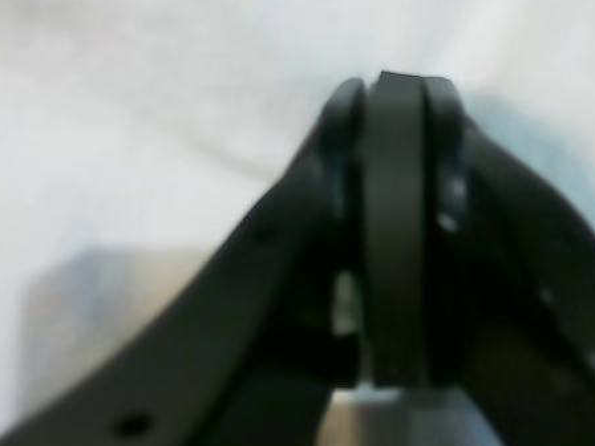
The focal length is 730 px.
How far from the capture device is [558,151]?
0.13 metres

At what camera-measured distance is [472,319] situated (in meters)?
0.09

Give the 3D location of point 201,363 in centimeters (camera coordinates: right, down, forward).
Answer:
(-0.8, 1.2, 7.0)

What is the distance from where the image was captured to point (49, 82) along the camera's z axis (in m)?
0.15

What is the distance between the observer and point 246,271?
3.23 inches

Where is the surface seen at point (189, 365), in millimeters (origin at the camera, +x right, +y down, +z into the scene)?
(-9, 13, 70)

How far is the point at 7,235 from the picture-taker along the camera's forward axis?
0.500ft

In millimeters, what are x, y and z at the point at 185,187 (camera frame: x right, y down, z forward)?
(-20, -7, 146)

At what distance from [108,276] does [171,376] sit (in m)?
0.08

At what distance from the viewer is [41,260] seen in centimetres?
15.0

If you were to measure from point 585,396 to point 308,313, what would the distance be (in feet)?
0.12

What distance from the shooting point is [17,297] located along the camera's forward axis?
0.496ft

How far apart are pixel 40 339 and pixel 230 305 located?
83 mm

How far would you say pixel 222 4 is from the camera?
5.68 inches

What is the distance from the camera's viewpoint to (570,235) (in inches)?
3.17

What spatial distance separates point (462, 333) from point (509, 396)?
1.4 cm
